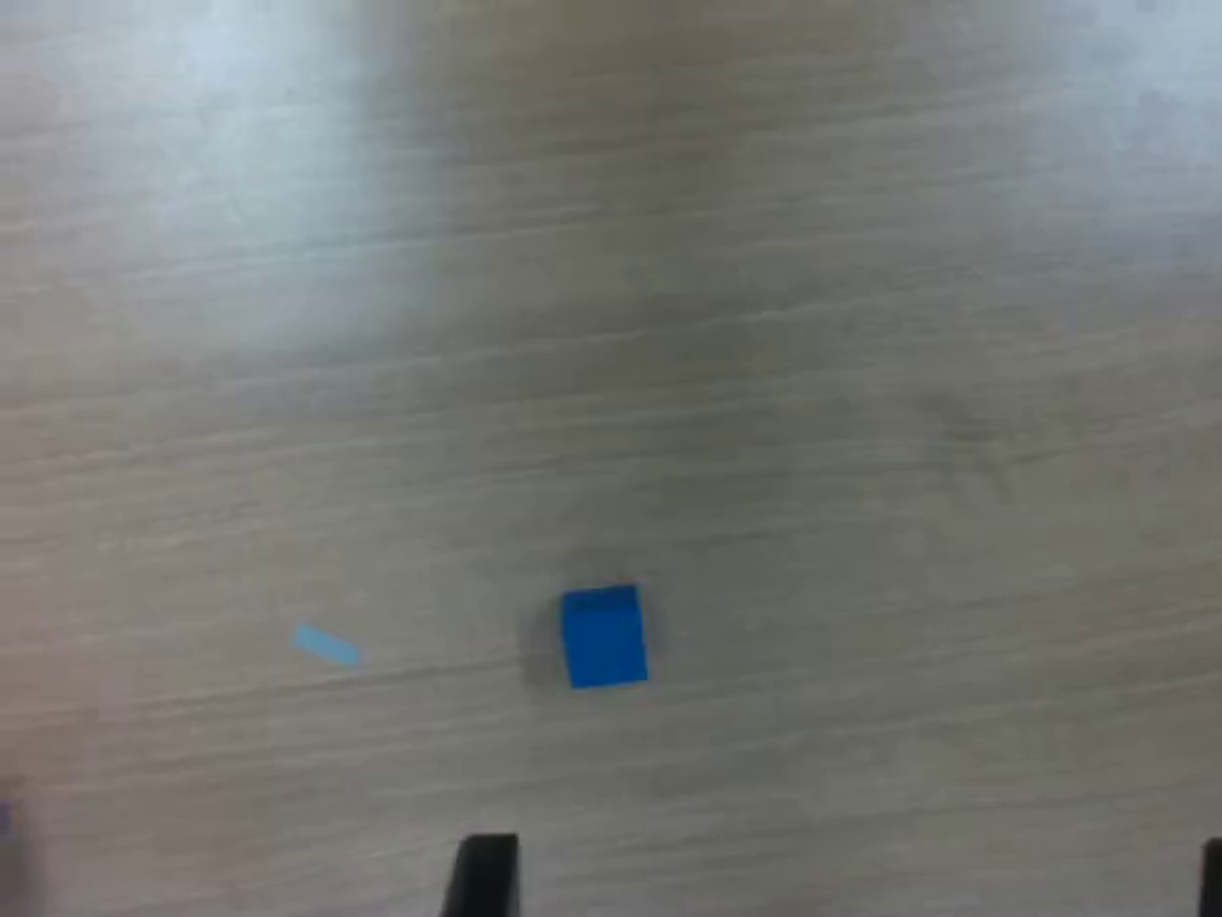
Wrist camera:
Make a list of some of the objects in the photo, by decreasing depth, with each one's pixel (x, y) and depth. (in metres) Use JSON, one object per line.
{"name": "light blue tape strip", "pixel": [308, 639], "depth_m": 0.393}
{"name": "blue cube", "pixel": [602, 629], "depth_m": 0.369}

